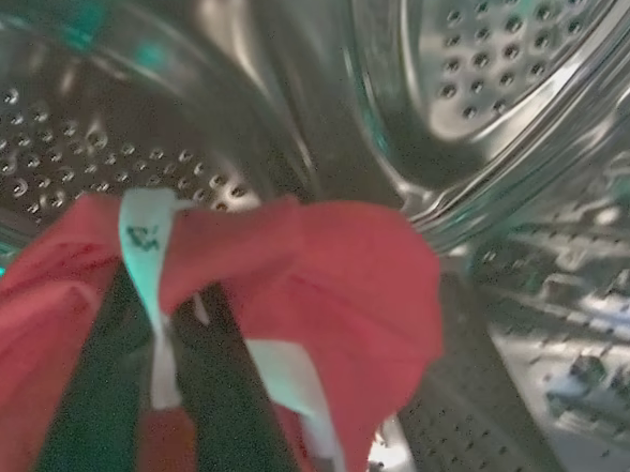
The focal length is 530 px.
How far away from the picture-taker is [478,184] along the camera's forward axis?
36.8cm

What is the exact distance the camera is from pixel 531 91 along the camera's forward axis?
1.102 feet

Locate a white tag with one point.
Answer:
[143,236]

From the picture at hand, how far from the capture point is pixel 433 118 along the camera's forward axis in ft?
1.118

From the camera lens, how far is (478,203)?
1.214 ft

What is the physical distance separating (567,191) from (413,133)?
91 mm

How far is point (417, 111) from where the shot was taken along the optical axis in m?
0.335

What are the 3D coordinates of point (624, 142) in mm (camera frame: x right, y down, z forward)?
(164, -52, 329)

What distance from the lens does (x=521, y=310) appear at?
330mm

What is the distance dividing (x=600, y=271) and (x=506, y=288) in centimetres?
4.8

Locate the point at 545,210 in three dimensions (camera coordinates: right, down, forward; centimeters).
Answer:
(13.2, -1.6, 35.0)

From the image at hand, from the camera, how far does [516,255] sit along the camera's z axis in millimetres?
349

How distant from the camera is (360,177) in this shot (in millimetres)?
355
